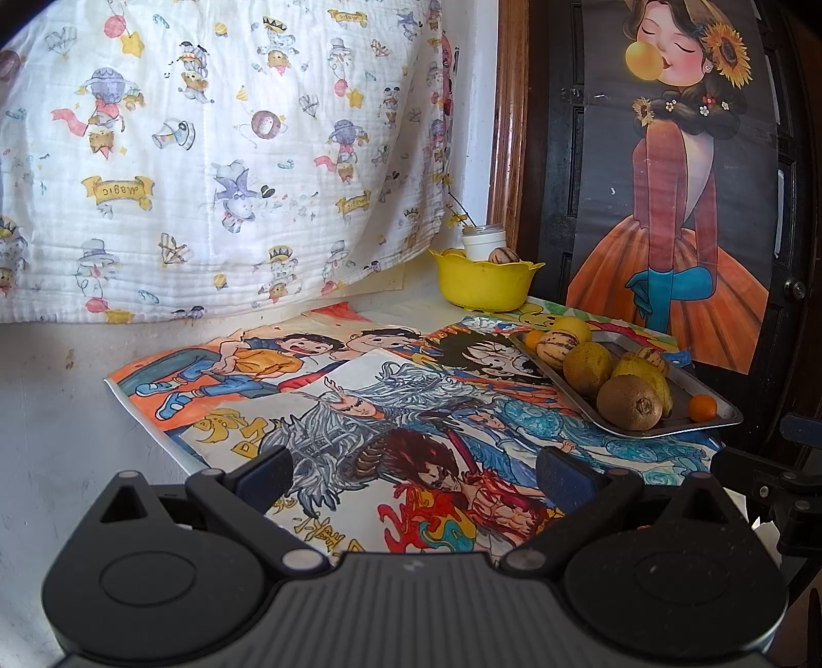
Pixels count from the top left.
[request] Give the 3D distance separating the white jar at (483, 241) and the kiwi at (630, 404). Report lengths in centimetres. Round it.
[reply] That's roughly 46 centimetres.
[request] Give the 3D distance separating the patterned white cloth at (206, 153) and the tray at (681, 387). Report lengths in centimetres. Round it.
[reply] That's roughly 59 centimetres.
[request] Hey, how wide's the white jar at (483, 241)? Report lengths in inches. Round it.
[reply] 3 inches, roughly.
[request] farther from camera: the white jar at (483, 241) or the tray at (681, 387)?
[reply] The white jar is the farther one.
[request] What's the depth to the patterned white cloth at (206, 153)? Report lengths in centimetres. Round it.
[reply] About 29 centimetres.
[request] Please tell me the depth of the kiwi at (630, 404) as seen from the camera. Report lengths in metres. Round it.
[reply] About 0.27 metres.
